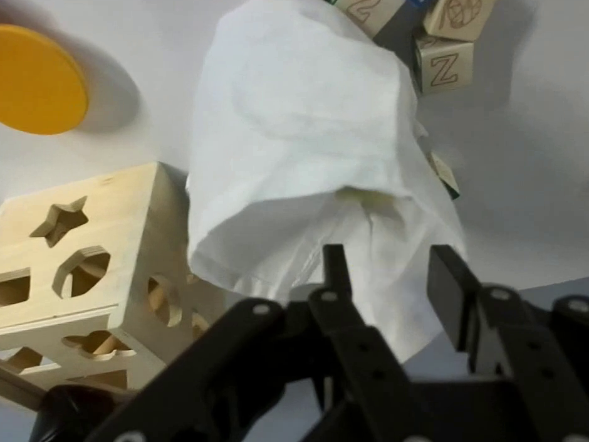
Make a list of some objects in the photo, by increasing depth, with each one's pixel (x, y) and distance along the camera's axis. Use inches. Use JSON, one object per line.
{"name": "wooden alphabet block", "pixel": [441, 65], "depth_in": 10.6}
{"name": "wooden alphabet block", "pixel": [443, 170], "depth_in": 14.1}

